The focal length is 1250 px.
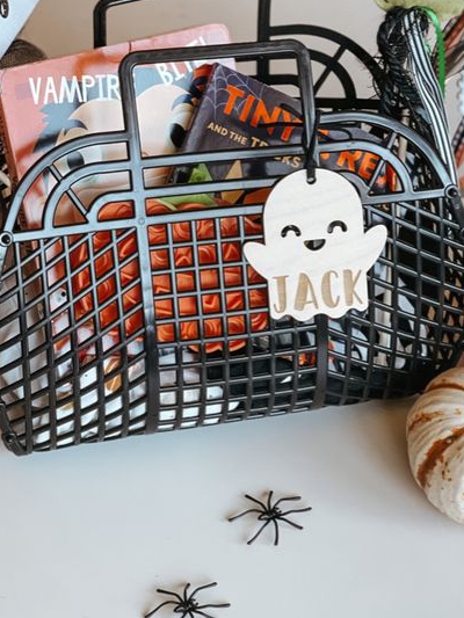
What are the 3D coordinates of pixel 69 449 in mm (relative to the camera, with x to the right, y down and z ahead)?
(-122, 105, 942)

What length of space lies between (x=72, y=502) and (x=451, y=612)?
0.91ft

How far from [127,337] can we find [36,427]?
0.10 m

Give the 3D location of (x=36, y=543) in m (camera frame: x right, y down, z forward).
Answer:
(-0.14, 0.16, 0.88)

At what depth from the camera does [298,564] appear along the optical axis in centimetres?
88

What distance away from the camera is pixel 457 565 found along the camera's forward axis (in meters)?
0.89

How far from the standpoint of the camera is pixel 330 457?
0.95m

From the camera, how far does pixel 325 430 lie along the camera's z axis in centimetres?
97

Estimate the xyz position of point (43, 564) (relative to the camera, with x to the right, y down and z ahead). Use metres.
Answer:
(-0.13, 0.18, 0.87)

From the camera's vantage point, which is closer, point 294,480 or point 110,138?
point 110,138

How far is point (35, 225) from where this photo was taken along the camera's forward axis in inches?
33.2

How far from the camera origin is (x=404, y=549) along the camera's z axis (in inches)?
35.3

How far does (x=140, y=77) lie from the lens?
86cm

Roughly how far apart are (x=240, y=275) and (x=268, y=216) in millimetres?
67

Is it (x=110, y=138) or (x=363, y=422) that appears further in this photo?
(x=363, y=422)

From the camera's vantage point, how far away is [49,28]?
4.14ft

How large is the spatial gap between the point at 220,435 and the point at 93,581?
0.51ft

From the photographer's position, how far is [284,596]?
864mm

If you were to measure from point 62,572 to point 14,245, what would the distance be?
0.75 ft

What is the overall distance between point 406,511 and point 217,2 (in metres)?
0.63
